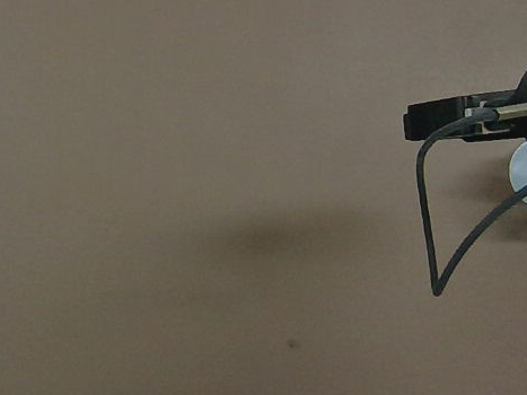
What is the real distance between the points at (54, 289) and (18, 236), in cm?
7.1
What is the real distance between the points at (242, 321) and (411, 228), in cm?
22.0
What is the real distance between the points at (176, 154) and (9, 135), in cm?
19.2
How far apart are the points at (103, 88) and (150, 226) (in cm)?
16.7
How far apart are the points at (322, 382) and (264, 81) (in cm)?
33.9
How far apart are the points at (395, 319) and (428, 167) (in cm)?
18.1
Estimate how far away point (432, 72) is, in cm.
89.5
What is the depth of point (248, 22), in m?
0.900
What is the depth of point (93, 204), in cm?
86.7
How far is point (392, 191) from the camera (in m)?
0.877
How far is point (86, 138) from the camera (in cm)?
88.2
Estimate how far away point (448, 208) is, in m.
0.878
